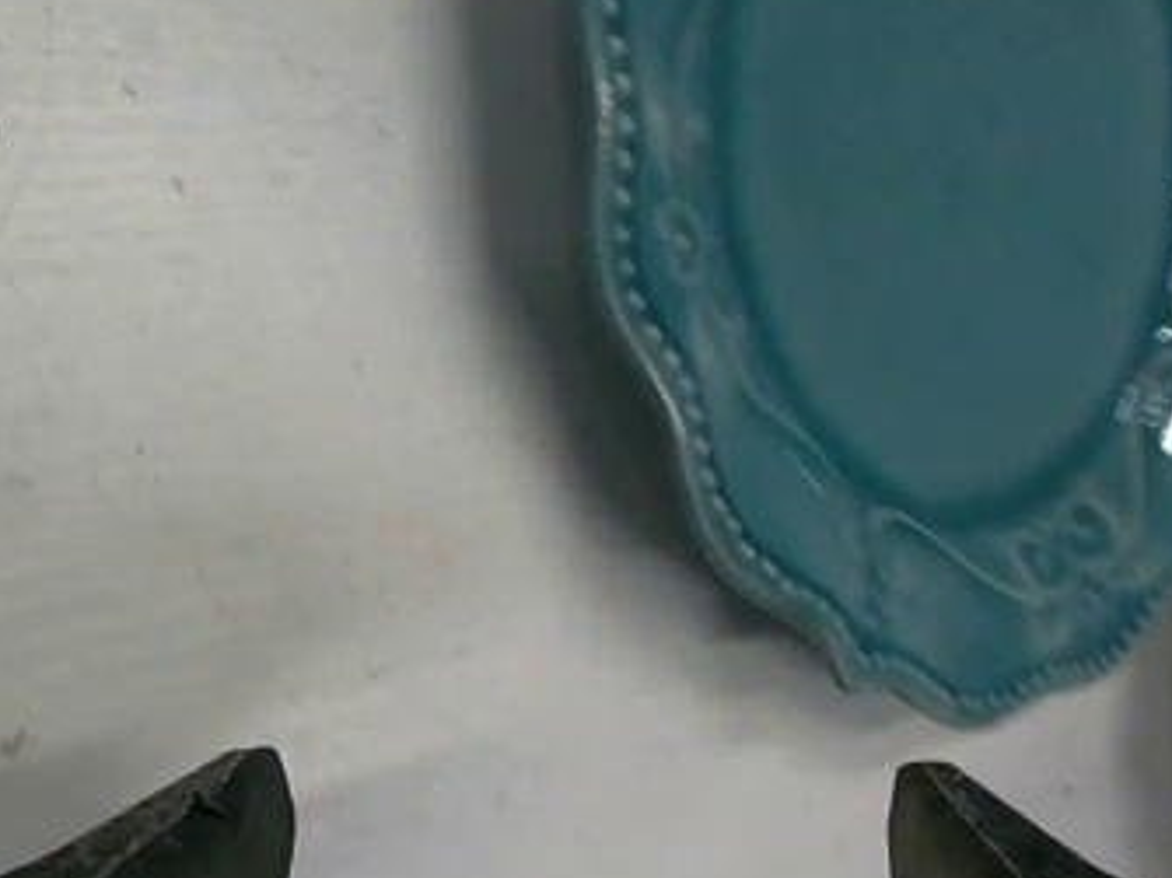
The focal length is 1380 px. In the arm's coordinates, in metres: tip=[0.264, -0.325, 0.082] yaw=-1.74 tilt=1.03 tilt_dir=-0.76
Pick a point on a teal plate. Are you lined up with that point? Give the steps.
Teal plate: pixel (956, 54)
Where the gripper would land if it went straight down: (336, 733)
Offset right in the image: about 0.110 m
Offset up in the image: about 0.109 m
Image right, in the arm's axes = (cos(yaw), sin(yaw)) = (cos(-1.74), sin(-1.74)) = (-0.168, -0.986)
Image up, in the arm's axes = (-sin(yaw), cos(yaw)) = (0.986, -0.168)
Move = offset right * image right + offset up * image up = 0.110 * (-0.168, -0.986) + 0.109 * (0.986, -0.168) = (0.089, -0.127) m
Goal = tip + move = (0.264, -0.325) + (0.089, -0.127) = (0.353, -0.452) m
Distance to move = sqrt(0.089^2 + (-0.127)^2) = 0.155 m
Lined up (within 0.02 m)? 0.155 >= 0.02, so no
